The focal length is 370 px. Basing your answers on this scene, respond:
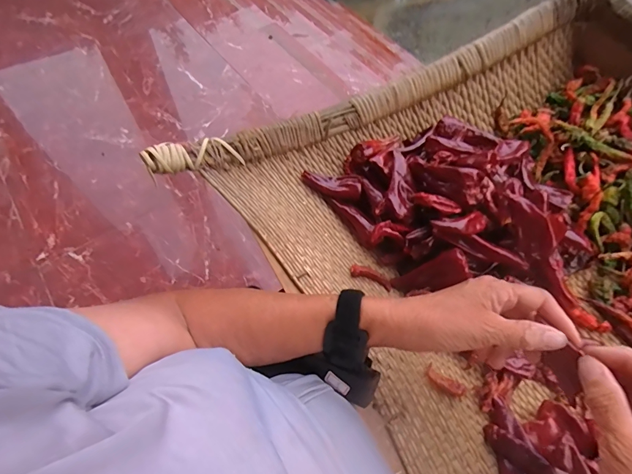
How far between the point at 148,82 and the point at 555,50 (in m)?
1.141

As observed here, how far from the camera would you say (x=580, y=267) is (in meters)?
0.458

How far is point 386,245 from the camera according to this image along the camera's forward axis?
17.77 inches

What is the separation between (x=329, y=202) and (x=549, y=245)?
9.94 inches

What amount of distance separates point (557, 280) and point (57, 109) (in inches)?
51.12

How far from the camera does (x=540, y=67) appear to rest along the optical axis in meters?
0.559

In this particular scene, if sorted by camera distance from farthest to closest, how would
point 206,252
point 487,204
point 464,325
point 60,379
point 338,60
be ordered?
1. point 338,60
2. point 206,252
3. point 487,204
4. point 464,325
5. point 60,379

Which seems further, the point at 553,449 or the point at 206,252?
the point at 206,252

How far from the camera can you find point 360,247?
0.472 metres

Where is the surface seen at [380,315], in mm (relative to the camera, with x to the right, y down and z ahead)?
(52, 63, 300)

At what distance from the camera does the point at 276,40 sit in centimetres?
138.9

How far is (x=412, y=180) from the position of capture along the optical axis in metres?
0.458

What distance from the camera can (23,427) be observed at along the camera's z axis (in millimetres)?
166

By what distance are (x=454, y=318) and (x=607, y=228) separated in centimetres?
30.9

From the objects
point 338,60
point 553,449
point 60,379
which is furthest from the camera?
point 338,60

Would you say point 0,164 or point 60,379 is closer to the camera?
point 60,379

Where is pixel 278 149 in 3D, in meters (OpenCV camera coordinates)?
(-0.049, -0.113, 0.483)

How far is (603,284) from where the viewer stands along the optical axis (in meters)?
0.438

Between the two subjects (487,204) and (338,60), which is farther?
(338,60)

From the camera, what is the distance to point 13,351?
7.63 inches

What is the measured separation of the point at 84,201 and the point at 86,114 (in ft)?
0.991

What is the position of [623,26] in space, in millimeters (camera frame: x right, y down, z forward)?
(416, -284, 504)

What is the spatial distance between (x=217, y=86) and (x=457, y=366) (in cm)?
113.0
